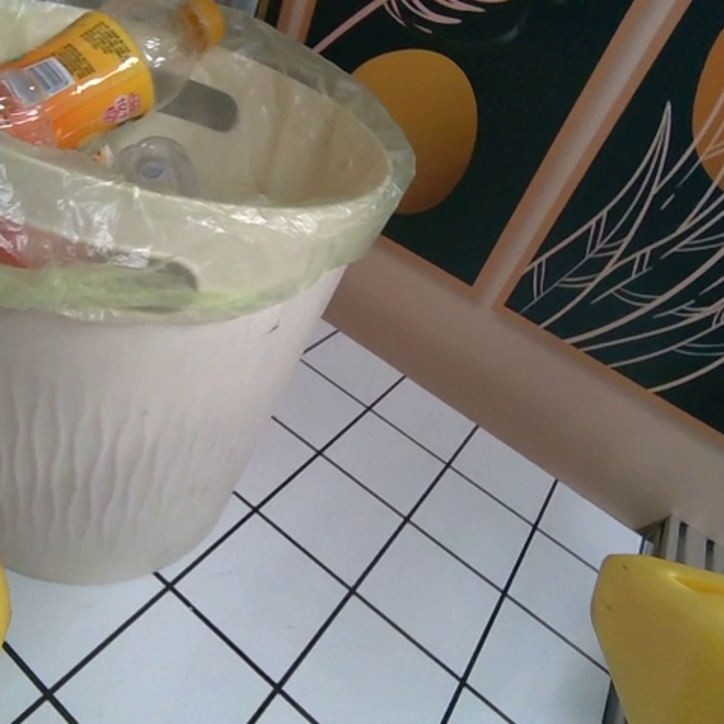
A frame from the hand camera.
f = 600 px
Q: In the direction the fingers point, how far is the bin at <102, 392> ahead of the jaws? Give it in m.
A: 0.170 m
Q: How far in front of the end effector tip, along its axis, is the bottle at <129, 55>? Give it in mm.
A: 307 mm
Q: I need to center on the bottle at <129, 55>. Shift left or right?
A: left
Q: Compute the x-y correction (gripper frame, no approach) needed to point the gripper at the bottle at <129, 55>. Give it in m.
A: left by 0.095 m / up by 0.080 m
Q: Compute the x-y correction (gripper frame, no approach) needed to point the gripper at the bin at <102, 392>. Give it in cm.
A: left by 8.9 cm / down by 6.1 cm
